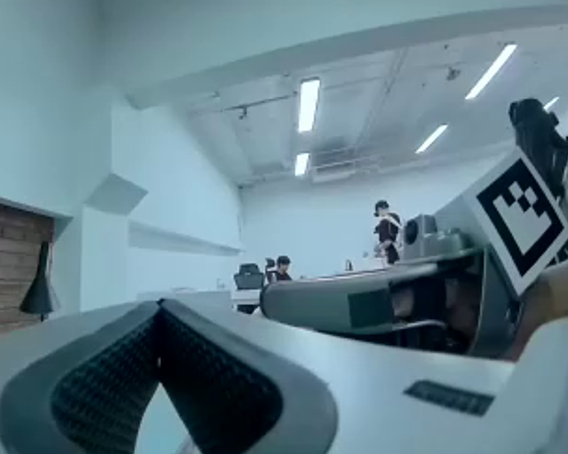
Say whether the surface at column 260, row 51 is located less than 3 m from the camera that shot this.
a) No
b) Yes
b
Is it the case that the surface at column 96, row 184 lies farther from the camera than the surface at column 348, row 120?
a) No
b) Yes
a
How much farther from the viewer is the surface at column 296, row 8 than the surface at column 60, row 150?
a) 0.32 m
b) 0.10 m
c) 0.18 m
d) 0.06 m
a
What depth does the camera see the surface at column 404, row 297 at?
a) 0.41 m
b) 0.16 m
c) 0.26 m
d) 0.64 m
b
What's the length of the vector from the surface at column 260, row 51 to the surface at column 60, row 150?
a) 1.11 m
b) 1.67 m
a
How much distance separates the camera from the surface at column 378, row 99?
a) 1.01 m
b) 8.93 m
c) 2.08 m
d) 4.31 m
d
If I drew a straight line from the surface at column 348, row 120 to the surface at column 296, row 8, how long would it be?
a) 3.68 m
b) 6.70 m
a
